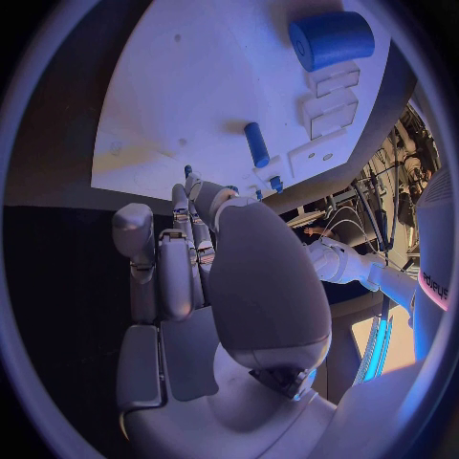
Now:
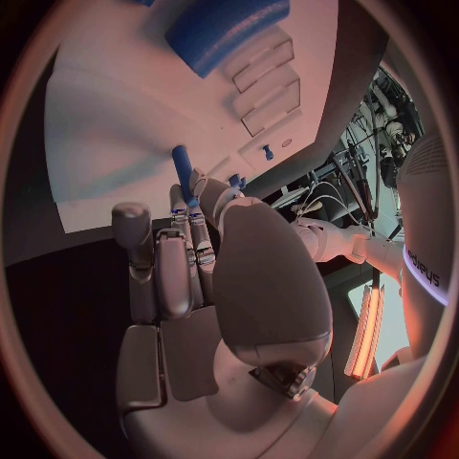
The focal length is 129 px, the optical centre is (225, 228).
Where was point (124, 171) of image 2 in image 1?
[188, 131]
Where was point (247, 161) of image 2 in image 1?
[291, 165]
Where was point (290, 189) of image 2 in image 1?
[307, 210]
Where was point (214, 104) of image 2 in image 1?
[291, 99]
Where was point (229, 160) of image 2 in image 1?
[278, 159]
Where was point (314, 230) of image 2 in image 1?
[336, 251]
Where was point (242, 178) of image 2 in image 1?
[281, 182]
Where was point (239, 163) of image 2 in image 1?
[284, 165]
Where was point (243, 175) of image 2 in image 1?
[282, 179]
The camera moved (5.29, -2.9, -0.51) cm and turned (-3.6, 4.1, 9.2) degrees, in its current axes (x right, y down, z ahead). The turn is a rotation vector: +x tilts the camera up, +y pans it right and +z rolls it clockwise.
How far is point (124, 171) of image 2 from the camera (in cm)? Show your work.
In image 1: (188, 131)
Lens distortion: too large to triangulate
Depth by eye ≈ 11.3 cm
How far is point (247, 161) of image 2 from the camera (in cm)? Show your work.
In image 1: (291, 165)
Lens distortion: too large to triangulate
Depth by eye ≈ 22.1 cm
